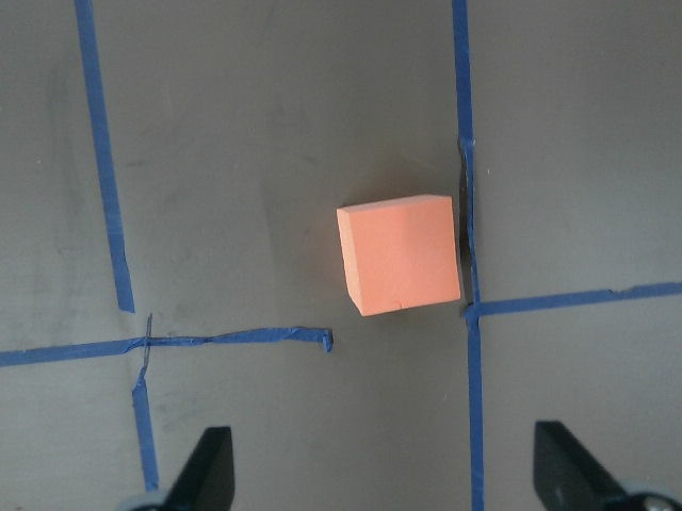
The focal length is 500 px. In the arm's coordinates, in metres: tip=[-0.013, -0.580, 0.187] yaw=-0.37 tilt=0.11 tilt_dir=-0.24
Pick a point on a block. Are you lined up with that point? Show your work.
Block: pixel (399, 247)
Going straight down, the gripper lands at: (333, 316)
Error right in the image ≈ 0.034 m
Error up in the image ≈ 0.052 m
Image right, in the arm's axes = (cos(yaw), sin(yaw)) = (cos(-0.37), sin(-0.37)) = (0.932, -0.362)
Image up, in the arm's axes = (-sin(yaw), cos(yaw)) = (0.362, 0.932)
Move = error right × image right + error up × image up = 0.034 × (0.932, -0.362) + 0.052 × (0.362, 0.932) = (0.051, 0.036) m
Goal = tip + move = (-0.013, -0.580) + (0.051, 0.036) = (0.038, -0.544) m
Length of the move = √(0.051² + 0.036²) = 0.062 m
Lined up (within 0.02 m)? 0.062 ≥ 0.02, so no
